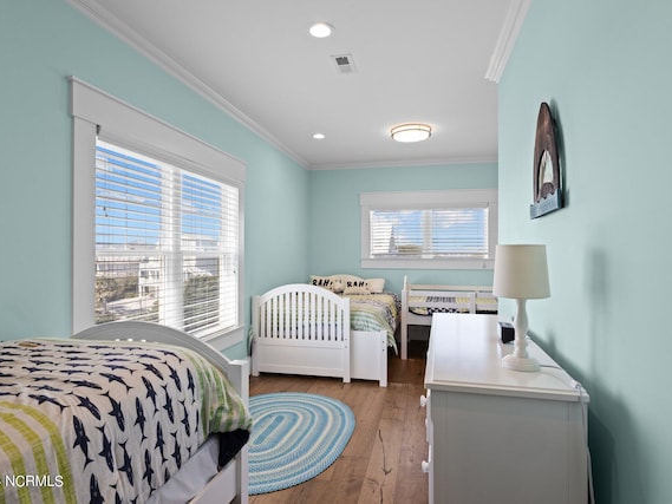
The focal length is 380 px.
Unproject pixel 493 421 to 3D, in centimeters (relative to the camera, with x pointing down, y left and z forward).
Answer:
(49, -45, 109)

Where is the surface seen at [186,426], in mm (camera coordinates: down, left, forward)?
(543, 466, 1192)

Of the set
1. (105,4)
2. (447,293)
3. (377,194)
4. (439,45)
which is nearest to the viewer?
(105,4)

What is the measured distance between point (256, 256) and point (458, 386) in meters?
2.90

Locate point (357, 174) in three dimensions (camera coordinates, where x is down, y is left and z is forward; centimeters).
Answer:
(-107, -29, 529)

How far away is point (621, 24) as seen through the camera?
978 millimetres

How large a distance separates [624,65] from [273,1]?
1577 mm

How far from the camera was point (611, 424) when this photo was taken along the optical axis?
1.06 m

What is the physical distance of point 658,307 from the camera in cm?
84

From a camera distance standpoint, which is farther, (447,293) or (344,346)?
(447,293)

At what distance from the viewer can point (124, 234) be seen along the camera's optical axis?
2.24m

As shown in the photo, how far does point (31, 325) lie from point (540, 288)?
2.04m

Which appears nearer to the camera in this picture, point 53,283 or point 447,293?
point 53,283

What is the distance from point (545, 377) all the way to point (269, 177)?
3404 mm

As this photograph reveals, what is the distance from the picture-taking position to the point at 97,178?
2.05 m

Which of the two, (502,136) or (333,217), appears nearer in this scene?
(502,136)

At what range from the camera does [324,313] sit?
351cm

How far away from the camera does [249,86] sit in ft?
9.40

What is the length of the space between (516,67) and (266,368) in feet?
10.0

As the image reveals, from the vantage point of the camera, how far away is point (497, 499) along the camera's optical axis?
1.08 meters

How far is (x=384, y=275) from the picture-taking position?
521 centimetres

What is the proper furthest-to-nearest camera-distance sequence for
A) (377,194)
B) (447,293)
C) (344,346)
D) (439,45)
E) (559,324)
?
(377,194) > (447,293) > (344,346) > (439,45) > (559,324)

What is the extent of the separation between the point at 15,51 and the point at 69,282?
1014 mm
